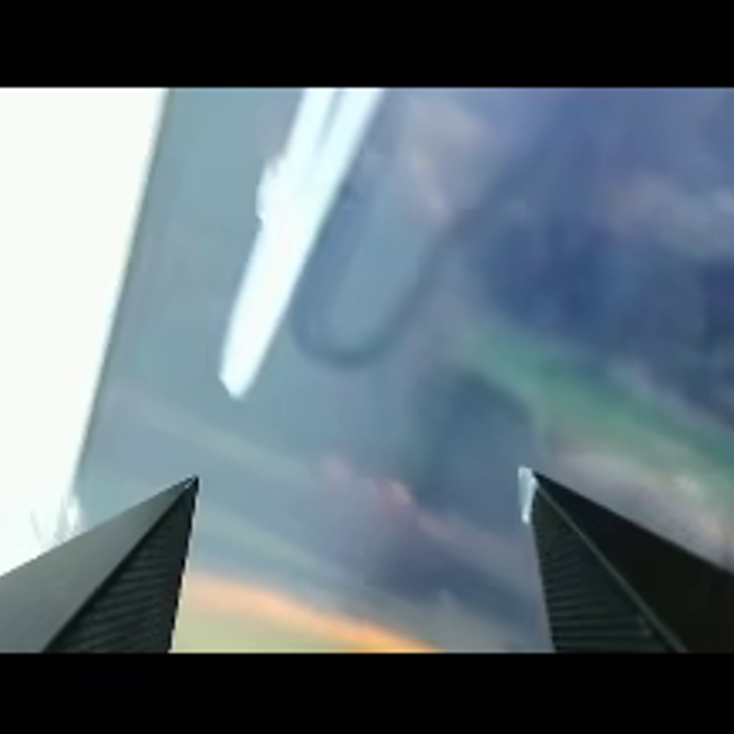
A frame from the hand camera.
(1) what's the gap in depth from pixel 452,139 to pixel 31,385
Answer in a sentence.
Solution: The distance from the camera to pixel 31,385 exceeds that to pixel 452,139 by 98 mm.
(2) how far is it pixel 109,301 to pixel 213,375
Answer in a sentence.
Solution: A straight line from pixel 109,301 to pixel 213,375 would be 68 mm long.
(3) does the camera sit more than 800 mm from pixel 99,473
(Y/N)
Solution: N
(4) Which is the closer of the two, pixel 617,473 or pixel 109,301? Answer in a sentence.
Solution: When pixel 617,473 and pixel 109,301 are compared by distance to the camera, the closer is pixel 617,473.
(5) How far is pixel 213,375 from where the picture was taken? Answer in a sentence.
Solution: The camera is separated from pixel 213,375 by 368 mm.
